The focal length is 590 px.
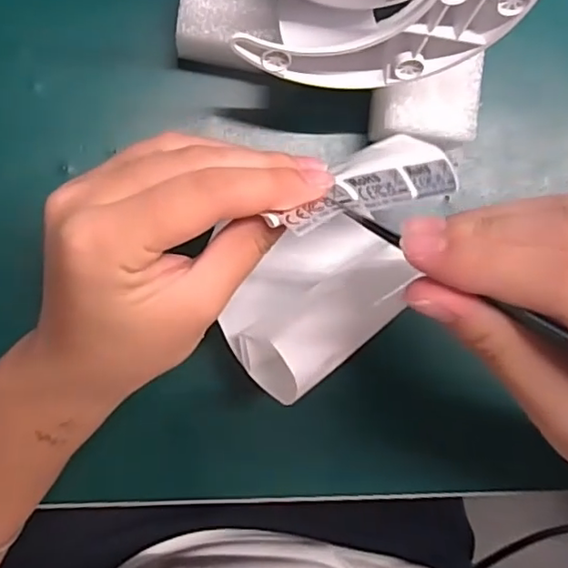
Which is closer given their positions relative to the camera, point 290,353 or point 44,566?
point 290,353

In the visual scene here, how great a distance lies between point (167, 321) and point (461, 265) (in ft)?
0.316

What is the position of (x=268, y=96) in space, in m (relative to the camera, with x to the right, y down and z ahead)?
(-0.009, -0.101, 0.301)

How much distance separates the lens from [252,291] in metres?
0.265

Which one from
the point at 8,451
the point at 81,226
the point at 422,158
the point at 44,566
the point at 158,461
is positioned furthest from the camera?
the point at 44,566

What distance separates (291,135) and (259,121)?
0.019m

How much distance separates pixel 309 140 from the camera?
303mm

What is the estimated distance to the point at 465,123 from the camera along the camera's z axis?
0.275m

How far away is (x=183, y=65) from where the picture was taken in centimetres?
29.2

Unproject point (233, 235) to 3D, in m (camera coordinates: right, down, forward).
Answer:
(-0.018, -0.018, 0.200)

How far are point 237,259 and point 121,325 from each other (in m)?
0.044

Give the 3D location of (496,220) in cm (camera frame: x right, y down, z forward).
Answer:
(6.0, -2.0, 17.2)

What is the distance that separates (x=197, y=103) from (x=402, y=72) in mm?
111

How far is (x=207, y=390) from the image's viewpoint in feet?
0.979

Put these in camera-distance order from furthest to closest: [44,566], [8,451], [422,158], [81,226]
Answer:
[44,566], [422,158], [8,451], [81,226]

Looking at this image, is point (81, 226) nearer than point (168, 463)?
Yes

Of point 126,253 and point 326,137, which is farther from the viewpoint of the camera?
point 326,137

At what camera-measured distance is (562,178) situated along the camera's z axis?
32.1cm

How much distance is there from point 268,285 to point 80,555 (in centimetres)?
35.8

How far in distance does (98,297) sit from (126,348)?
0.024 metres

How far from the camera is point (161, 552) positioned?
44.2 cm

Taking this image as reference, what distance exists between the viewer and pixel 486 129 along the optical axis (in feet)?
1.030

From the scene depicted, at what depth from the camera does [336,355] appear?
0.811 ft
